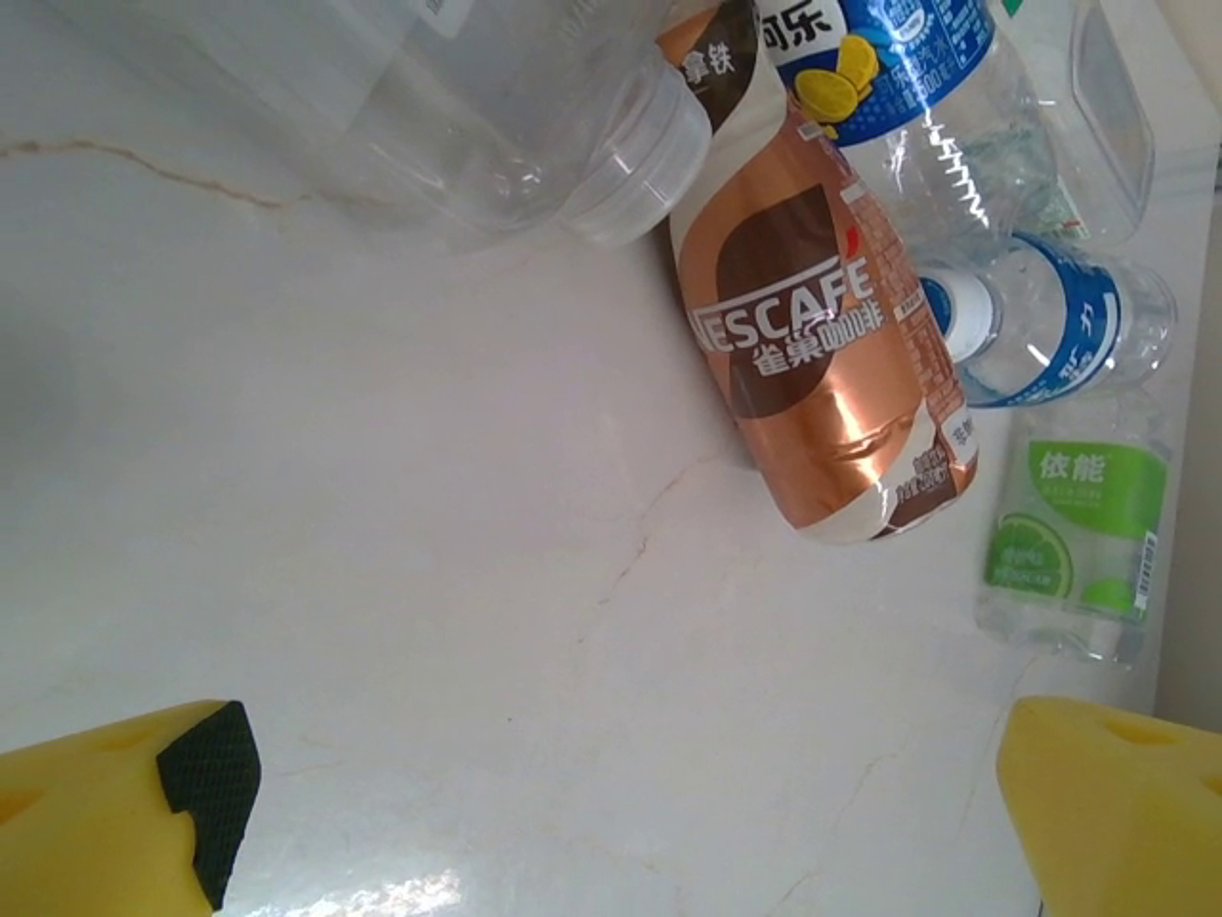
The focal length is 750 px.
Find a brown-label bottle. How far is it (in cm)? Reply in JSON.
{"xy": [808, 306], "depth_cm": 17.6}
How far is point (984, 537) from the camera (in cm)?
35.2
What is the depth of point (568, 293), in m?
0.19
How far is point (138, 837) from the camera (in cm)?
7.4
